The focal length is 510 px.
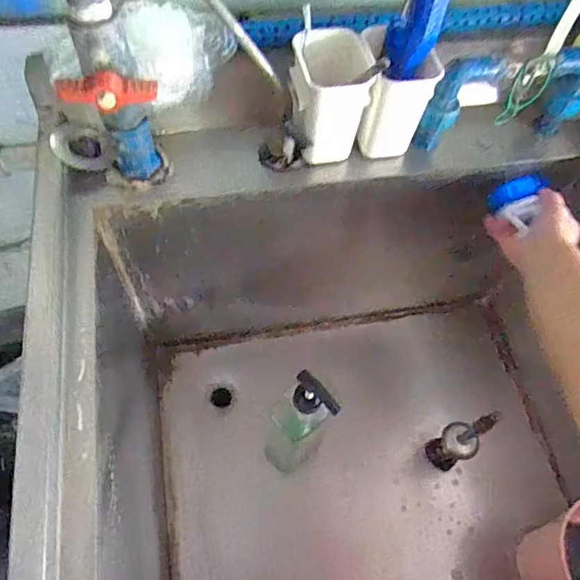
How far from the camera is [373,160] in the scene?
61.0 cm

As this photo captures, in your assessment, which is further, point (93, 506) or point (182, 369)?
point (182, 369)

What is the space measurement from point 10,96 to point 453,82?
52.6cm

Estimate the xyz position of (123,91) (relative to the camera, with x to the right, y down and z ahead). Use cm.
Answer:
(-14.9, -17.7, 45.2)

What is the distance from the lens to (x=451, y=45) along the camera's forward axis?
0.633m

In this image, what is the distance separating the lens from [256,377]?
34.85 inches

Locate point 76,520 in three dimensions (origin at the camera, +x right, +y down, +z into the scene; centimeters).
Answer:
(-16.7, 18.1, 39.8)

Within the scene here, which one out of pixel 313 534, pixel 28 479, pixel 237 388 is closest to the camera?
pixel 28 479

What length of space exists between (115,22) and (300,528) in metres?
0.723

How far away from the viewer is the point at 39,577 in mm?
351

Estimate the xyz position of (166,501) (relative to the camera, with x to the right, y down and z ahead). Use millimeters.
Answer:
(-187, 320, 765)

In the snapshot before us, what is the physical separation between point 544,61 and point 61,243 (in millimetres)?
532

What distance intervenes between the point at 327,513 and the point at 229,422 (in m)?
0.216

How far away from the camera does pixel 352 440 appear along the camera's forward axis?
84.2 centimetres

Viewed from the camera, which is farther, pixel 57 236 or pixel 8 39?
pixel 8 39

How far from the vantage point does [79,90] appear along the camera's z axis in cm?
44.5

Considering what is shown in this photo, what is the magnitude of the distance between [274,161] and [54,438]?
36.4 centimetres

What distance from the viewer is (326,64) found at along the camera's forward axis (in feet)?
1.765

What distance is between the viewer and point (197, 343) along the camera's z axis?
2.974ft

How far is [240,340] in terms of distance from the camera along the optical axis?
914mm

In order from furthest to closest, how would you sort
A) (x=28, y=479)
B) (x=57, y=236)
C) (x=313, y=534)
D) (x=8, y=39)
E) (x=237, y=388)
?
(x=237, y=388) > (x=313, y=534) > (x=8, y=39) > (x=57, y=236) > (x=28, y=479)

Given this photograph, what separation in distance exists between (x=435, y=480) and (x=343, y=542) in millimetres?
181
